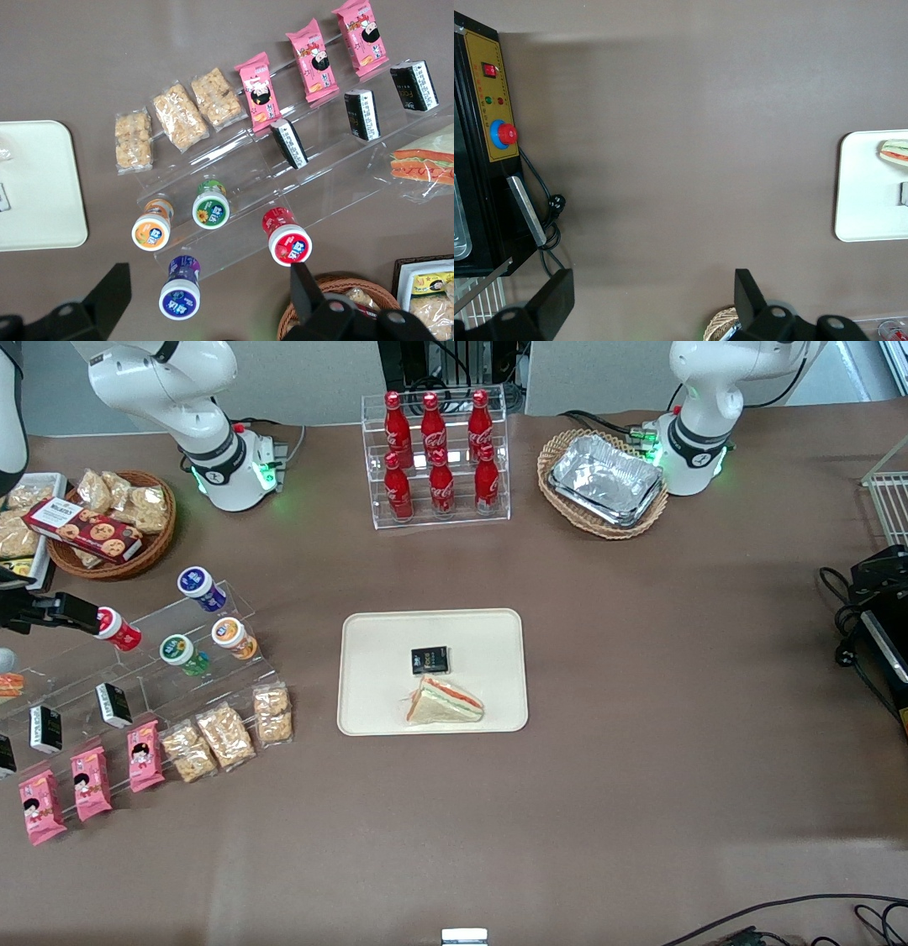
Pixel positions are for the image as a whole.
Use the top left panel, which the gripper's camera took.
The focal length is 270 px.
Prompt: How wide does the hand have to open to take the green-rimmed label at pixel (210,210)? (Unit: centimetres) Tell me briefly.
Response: The true width of the green-rimmed label at pixel (210,210) is 4.2 centimetres.

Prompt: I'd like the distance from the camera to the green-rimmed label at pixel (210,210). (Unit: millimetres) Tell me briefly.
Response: From the lens, the green-rimmed label at pixel (210,210) is about 404 millimetres away.

